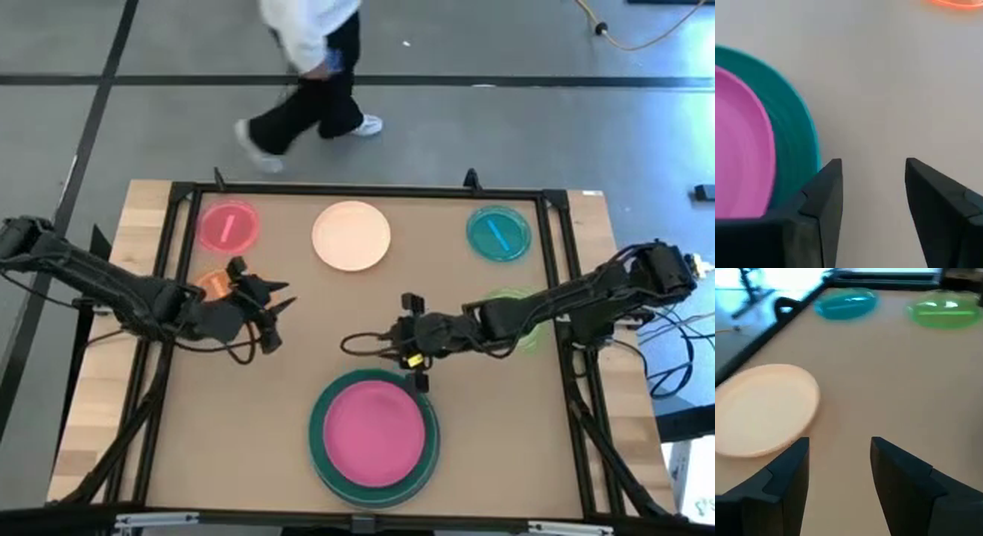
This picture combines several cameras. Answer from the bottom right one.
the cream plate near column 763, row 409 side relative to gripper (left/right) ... Left.
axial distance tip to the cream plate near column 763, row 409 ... 25.6 cm.
